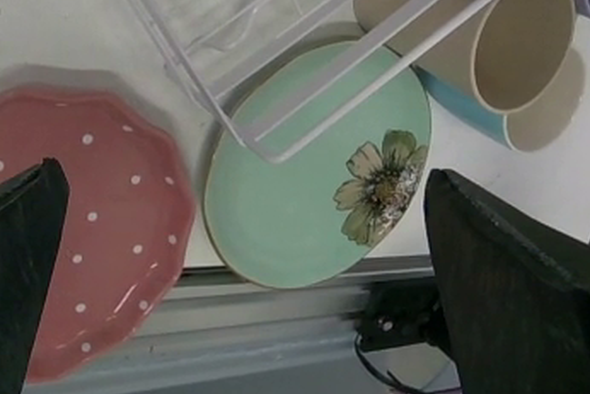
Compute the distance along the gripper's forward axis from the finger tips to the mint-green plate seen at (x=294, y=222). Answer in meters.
Approx. 0.170 m.
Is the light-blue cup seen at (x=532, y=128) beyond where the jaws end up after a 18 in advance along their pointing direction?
No
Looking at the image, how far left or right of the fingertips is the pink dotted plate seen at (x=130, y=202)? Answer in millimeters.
I'd say 86 mm to the left.
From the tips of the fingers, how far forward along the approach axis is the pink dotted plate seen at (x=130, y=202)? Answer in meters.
0.139 m more.
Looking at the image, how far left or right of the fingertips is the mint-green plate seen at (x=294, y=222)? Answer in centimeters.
Roughly 2.2 cm to the right for the mint-green plate seen at (x=294, y=222).
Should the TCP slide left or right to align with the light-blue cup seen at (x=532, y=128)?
Right!
